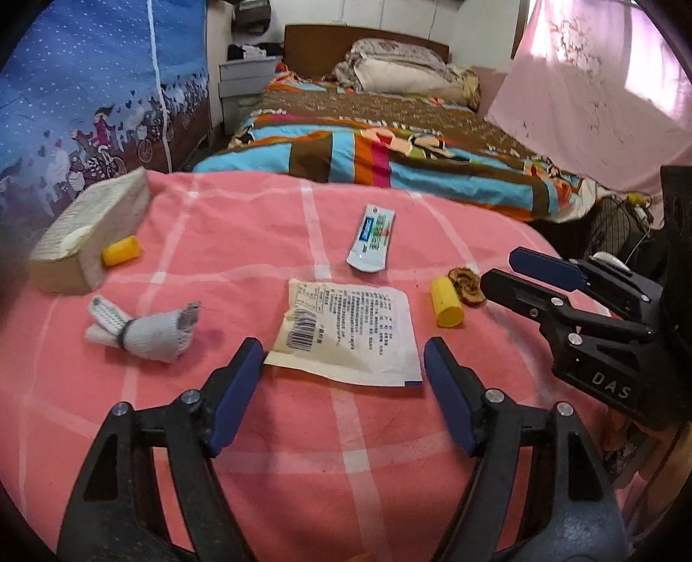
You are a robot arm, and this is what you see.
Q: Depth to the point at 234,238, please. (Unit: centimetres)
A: About 16.7 centimetres.
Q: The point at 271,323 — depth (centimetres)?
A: That's 12.6 centimetres.
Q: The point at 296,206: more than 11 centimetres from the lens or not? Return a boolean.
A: True
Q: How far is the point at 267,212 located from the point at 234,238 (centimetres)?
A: Close to 3.6 centimetres.
